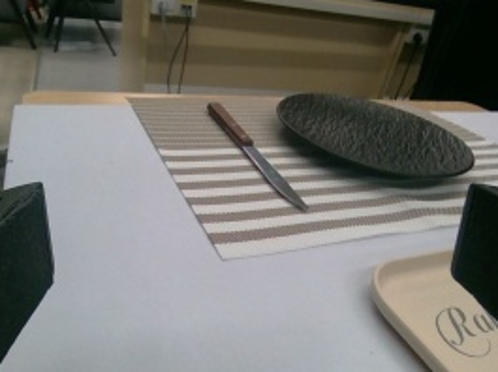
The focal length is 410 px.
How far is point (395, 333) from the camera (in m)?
0.23
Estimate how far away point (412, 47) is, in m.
1.87
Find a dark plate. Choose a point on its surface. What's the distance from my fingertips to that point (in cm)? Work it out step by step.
Where the fingertips would meet: at (245, 197), depth ≈ 11.2 cm
Dark plate: at (384, 138), depth ≈ 46.2 cm
Ahead = object depth - fingertip depth = 46.2 - 11.2 = 35.0 cm
Right of the fingertips ≈ 18.9 cm
Down from the fingertips ≈ -6.1 cm
Distance = sqrt(ahead^2 + right^2 + down^2) = sqrt(35.0^2 + 18.9^2 + (-6.1)^2) = 40.2 cm
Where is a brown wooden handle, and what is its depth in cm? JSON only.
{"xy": [218, 111], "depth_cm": 45.1}
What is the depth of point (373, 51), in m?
1.88
